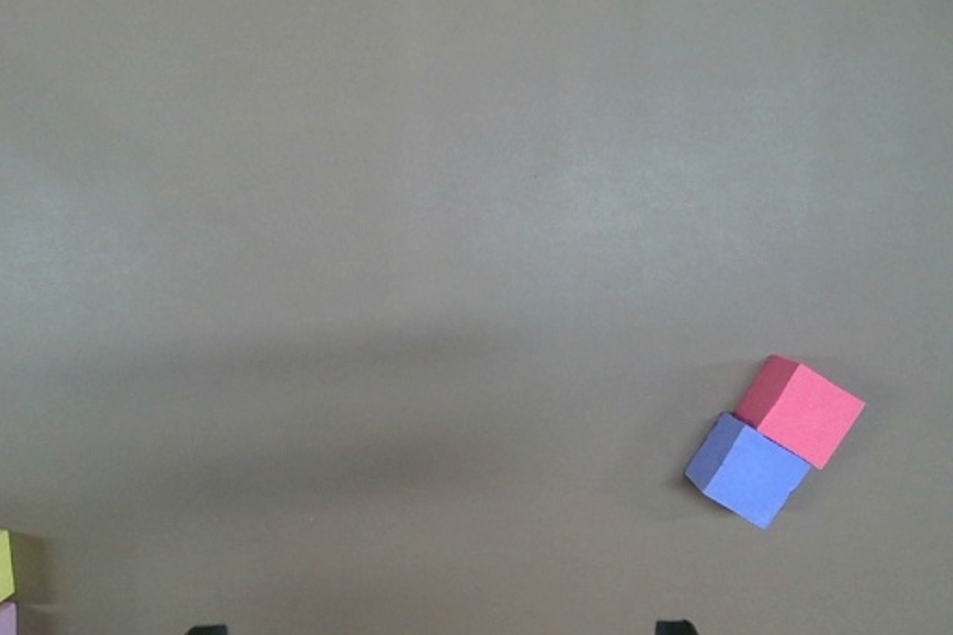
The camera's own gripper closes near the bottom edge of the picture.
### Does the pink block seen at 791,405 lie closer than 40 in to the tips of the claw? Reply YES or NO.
YES

